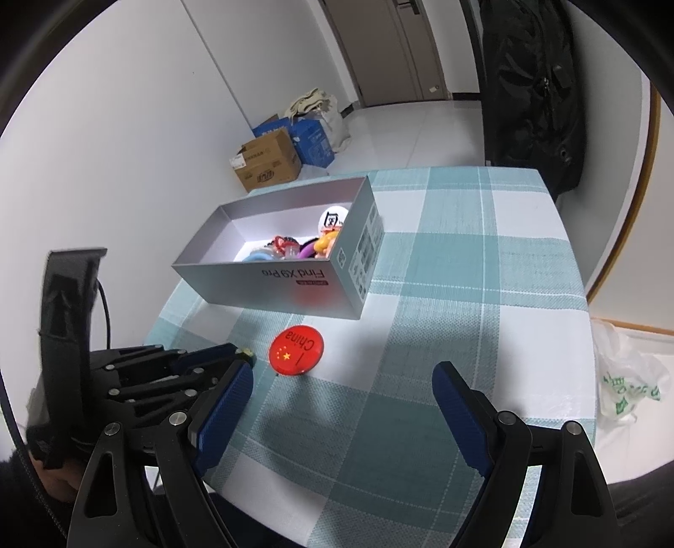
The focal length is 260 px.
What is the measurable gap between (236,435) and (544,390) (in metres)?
0.204

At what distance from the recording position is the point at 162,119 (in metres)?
0.684

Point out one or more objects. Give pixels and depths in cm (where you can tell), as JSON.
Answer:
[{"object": "plastic bag", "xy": [628, 388]}, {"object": "black backpack", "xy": [531, 84]}, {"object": "checked table", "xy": [485, 261], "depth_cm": 17.9}]

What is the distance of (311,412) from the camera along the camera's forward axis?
15.3 centimetres

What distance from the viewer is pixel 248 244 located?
0.991 feet

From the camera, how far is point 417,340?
16.2 centimetres

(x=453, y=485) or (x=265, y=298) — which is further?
(x=265, y=298)

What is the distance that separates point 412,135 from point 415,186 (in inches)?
54.59

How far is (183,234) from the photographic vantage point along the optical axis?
0.927 metres

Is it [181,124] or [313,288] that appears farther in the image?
[181,124]

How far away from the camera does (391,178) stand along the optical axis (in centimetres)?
29.7

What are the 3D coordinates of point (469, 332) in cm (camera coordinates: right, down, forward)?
(8.0, 2.6, 15.1)

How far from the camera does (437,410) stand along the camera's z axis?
0.130 m

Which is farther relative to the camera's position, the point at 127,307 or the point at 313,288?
the point at 127,307

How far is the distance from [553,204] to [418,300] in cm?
18.1

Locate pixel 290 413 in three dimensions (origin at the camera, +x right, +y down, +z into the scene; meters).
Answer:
(-0.035, 0.080, 0.157)

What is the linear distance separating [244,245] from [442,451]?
297 mm

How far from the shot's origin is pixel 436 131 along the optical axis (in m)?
1.290
